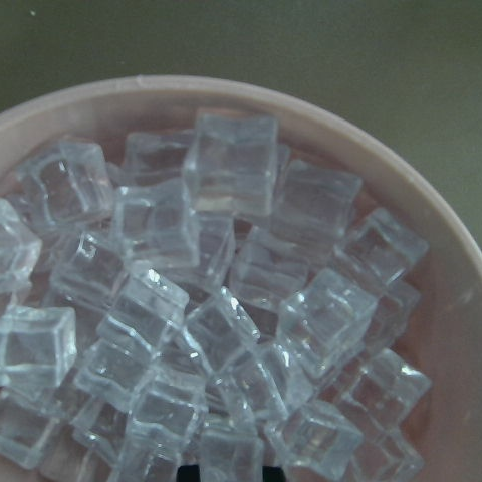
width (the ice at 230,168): 26 mm
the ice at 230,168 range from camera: 131 mm
